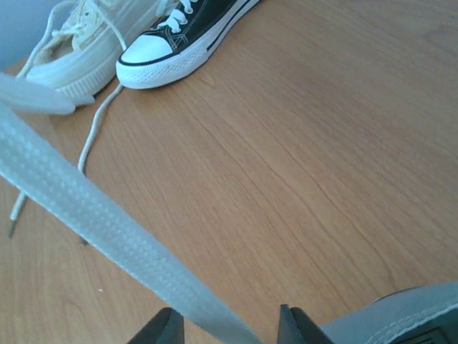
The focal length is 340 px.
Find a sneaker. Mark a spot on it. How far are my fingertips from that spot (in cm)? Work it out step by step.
Where the fingertips would meet: at (230, 326), depth ≈ 9.5 cm
Sneaker: at (172, 48), depth ≈ 34.6 cm
Forward = object depth − fingertip depth = 34.6 − 9.5 = 25.1 cm
Right of the fingertips ≈ -5.6 cm
Down from the fingertips ≈ -19.3 cm
Distance = √(forward² + right² + down²) = √(25.1² + (-5.6)² + (-19.3)²) = 32.2 cm
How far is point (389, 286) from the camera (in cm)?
19.5
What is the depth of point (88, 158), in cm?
34.2
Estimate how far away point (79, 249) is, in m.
0.281
